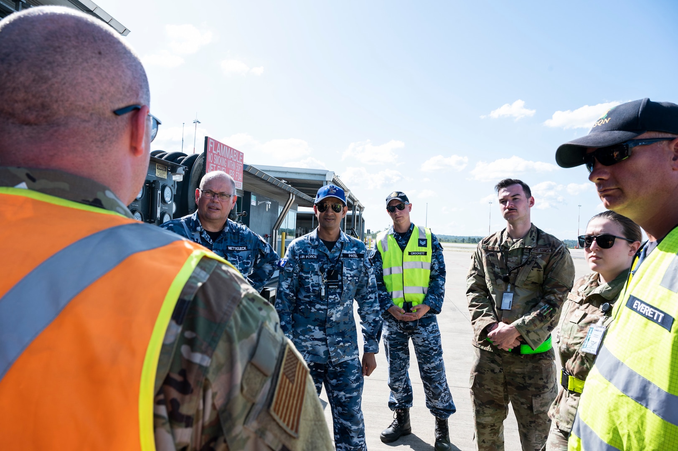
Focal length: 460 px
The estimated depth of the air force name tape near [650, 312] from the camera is 39.2 in.
